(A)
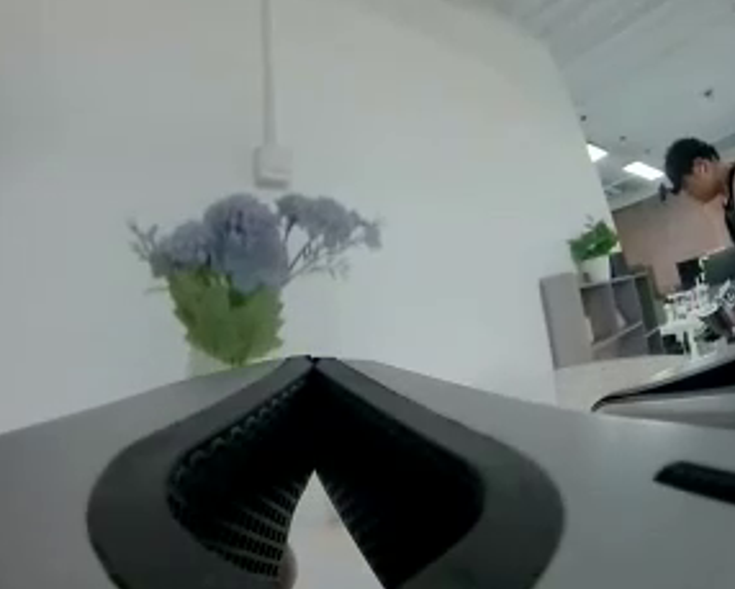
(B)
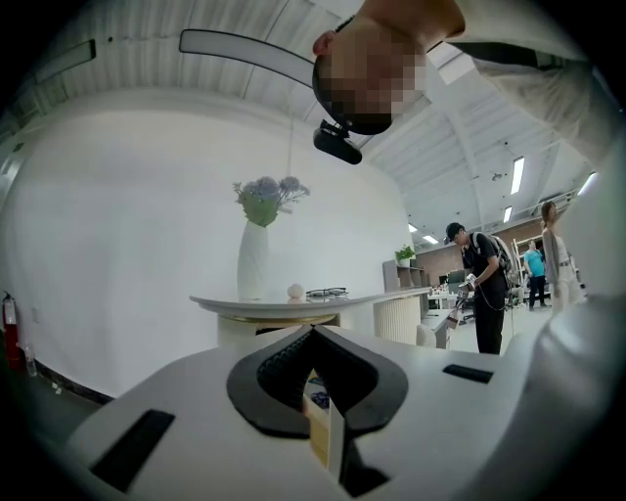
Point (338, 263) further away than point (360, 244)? nope
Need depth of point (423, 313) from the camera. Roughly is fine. 1.5m
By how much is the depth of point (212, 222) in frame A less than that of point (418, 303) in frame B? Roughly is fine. 0.4m
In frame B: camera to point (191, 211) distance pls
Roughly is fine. 0.7m
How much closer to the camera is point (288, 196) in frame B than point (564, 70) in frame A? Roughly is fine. 2.2m
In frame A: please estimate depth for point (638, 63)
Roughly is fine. 2.5m
